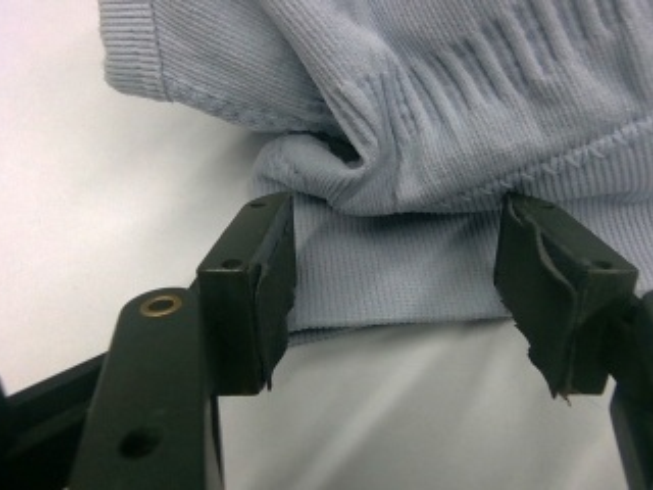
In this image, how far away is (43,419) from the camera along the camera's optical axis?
6.4 centimetres

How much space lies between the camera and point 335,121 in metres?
0.10

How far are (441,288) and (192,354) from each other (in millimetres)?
54

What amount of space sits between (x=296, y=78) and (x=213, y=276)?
49 millimetres

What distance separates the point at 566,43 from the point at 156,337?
0.311 feet

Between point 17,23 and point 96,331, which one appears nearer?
point 96,331

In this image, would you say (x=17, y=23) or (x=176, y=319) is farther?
(x=17, y=23)

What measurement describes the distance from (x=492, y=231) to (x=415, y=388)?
0.04 m

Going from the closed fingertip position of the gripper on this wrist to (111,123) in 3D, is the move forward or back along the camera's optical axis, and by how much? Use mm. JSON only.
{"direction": "forward", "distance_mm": 32}

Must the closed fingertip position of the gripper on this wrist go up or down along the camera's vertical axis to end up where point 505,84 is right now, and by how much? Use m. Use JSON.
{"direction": "up", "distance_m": 0.036}

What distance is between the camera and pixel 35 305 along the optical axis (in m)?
0.12

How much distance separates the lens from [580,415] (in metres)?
0.09

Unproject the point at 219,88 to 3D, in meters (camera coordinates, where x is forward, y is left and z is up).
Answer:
(0.101, 0.023, 0.035)

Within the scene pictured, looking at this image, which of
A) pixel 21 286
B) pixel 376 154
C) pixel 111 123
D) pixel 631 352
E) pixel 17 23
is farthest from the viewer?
pixel 17 23

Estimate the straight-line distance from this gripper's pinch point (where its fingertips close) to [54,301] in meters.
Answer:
0.09

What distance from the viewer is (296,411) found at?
0.324 ft

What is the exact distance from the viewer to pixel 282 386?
102 mm

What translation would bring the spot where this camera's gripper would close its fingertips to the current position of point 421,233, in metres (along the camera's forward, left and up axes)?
(-0.007, -0.002, 0.005)

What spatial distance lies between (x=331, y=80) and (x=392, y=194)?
0.03 m

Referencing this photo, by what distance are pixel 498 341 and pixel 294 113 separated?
70mm

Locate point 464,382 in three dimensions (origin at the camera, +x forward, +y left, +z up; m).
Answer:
(0.099, -0.032, -0.031)

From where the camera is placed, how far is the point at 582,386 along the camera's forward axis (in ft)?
0.24

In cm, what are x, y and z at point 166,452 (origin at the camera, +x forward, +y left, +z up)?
(5.0, 1.8, -2.3)

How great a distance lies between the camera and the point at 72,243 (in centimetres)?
12.3

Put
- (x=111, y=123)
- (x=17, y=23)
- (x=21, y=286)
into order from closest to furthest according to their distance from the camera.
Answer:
(x=21, y=286) < (x=111, y=123) < (x=17, y=23)

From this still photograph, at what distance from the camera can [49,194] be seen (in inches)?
5.15

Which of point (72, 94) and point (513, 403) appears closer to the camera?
point (513, 403)
